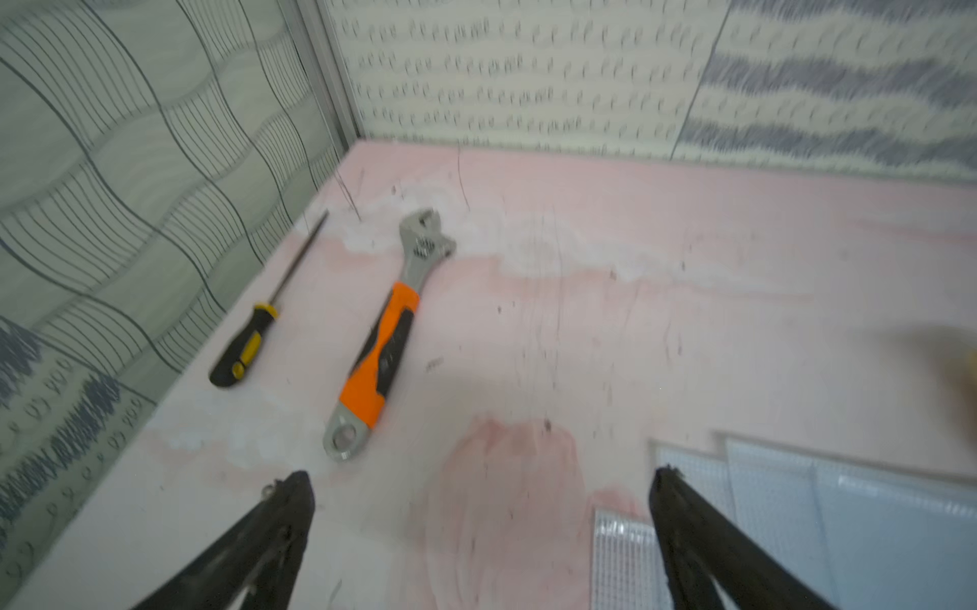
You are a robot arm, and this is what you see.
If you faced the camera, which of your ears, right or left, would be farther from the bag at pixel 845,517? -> Right.
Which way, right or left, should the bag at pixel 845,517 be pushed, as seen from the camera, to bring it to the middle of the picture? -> Left.
